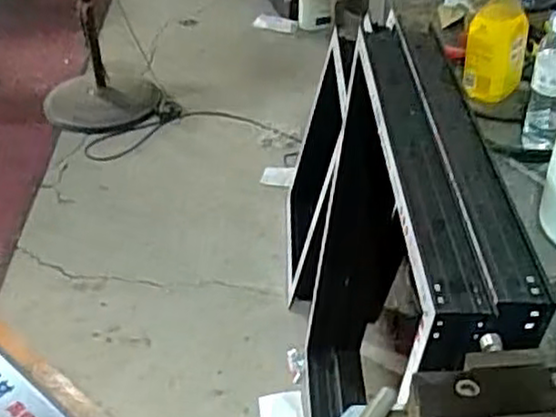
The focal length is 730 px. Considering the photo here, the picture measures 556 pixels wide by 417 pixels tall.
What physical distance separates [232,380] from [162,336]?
0.246 m

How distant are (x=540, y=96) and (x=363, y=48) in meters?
0.313

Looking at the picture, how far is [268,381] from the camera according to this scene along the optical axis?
1.889m

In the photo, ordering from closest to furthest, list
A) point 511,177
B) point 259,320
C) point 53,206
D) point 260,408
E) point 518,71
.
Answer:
point 511,177
point 518,71
point 260,408
point 259,320
point 53,206

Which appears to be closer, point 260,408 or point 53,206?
point 260,408

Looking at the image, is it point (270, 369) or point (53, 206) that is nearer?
point (270, 369)

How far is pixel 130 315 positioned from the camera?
2.068 m

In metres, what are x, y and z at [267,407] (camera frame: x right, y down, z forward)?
(-0.027, 0.494, 1.815)

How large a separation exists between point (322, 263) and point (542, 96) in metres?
0.969

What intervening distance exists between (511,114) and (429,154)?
0.311 meters

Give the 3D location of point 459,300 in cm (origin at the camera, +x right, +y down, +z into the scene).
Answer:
(19.6, 9.9, 78.2)

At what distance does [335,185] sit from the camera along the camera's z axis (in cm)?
181.4

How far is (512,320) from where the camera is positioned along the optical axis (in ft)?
2.619

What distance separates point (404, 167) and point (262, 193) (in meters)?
1.564

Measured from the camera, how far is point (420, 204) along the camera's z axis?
3.100 feet

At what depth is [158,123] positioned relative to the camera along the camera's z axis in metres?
2.919

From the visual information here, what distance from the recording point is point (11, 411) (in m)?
0.513

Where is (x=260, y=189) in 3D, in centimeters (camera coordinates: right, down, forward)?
(-6.0, -6.6, 258.2)

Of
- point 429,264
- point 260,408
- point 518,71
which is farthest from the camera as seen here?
point 260,408

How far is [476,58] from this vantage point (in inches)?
49.85

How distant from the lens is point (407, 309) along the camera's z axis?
6.613 feet

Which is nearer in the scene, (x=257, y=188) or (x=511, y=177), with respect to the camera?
(x=511, y=177)

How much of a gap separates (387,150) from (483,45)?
0.355 m
